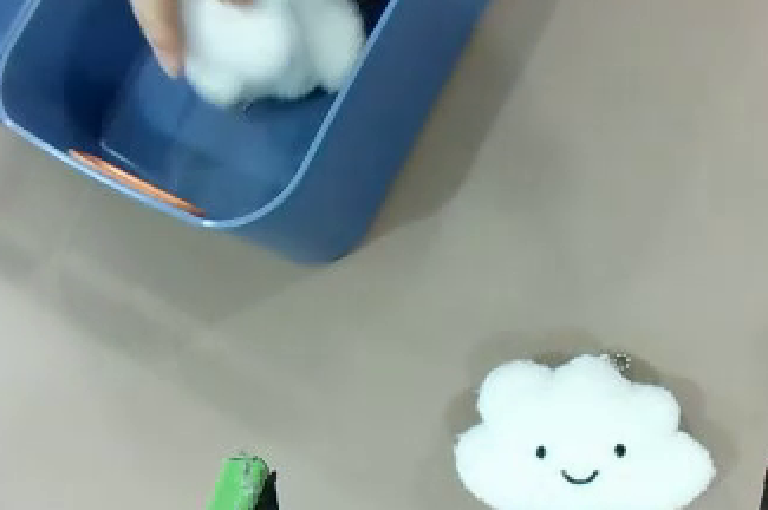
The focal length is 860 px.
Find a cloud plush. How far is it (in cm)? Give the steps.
Location: (577, 445)
Opposite edges: (456, 445), (690, 437)
Apparent span = √((690 - 456)² + (445 - 437)²) = 234 px
Real span ≈ 9.7 cm
Distance = focal length × real span / apparent span = 860 × 9.7 / 234 = 35.6 cm
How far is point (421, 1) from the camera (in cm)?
36.0
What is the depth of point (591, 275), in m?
0.39
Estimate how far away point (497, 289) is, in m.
0.40
